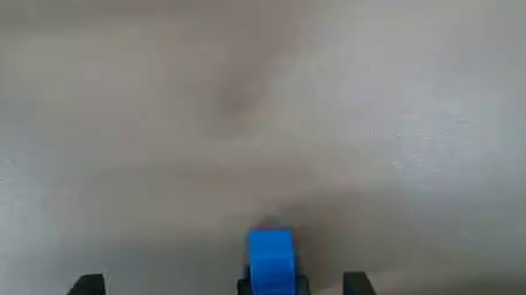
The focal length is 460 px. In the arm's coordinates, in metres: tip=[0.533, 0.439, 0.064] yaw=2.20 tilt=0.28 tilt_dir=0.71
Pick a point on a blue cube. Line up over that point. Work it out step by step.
Blue cube: pixel (273, 261)
Spot straight below the gripper: (232, 191)
Offset right in the picture: about 0.018 m
Offset up in the picture: about -0.016 m
Picture right, in the arm's axes = (cos(yaw), sin(yaw)) = (cos(2.20), sin(2.20)) = (-0.589, 0.808)
Picture up, in the arm's axes = (-sin(yaw), cos(yaw)) = (-0.808, -0.589)
Move = offset right * picture right + offset up * picture up = 0.018 * (-0.589, 0.808) + (-0.016) * (-0.808, -0.589) = (0.002, 0.024) m
New position = tip + move = (0.533, 0.439) + (0.002, 0.024) = (0.535, 0.463) m
Length of the move = sqrt(0.002^2 + 0.024^2) = 0.024 m
Lined up before moving (within 0.02 m)? 0.024 >= 0.02, so no
